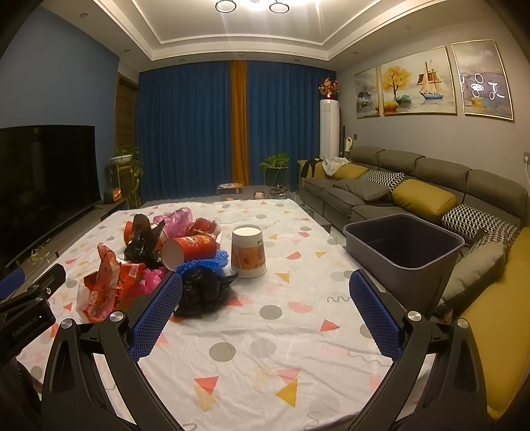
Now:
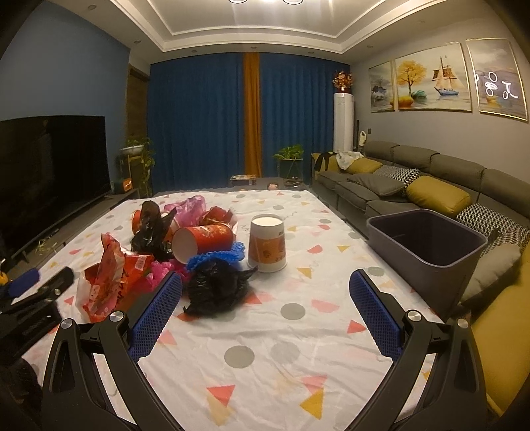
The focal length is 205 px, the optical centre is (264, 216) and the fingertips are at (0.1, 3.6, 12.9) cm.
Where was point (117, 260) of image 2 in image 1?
[113, 269]
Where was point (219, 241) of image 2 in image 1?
[203, 250]
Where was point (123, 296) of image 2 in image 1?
[119, 301]
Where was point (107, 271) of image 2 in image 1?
[104, 278]
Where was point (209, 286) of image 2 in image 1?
[195, 290]
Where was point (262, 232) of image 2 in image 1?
[242, 241]
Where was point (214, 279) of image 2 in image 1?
[199, 285]
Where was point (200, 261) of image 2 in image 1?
[186, 268]
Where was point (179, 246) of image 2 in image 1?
[168, 255]
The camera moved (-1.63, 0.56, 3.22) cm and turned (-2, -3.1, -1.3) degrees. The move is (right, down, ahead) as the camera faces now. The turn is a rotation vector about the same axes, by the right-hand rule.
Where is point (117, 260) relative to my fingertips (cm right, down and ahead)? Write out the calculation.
Match in image 1: (113, 269)
Lens distortion: too large to triangulate
Depth: about 20.5 cm
Right of the camera: about -18.5 cm
Down from the camera: about 5.5 cm
From the fingertips = (right, down, depth) - fingertips = (-18.5, 5.5, 20.5) - (0.1, 3.6, 12.9) = (-18.6, 1.9, 7.6) cm
Would closing now pinch that exact spot? no
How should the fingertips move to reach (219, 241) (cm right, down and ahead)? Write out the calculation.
Match in image 1: (203, 250)
Lens distortion: small
Corrected for the turn = (203, 250) rotated by (2, 3.1, 1.3) degrees = (215, 241)
Disparity in x = 215 - 219 = -4 px, too small to triangulate
Depth: about 28.5 cm
Right of the camera: about -6.4 cm
Down from the camera: about 3.6 cm
From the fingertips = (right, down, depth) - fingertips = (-6.4, 3.6, 28.5) - (0.1, 3.6, 12.9) = (-6.5, 0.0, 15.6) cm
Would closing now pinch that exact spot? no
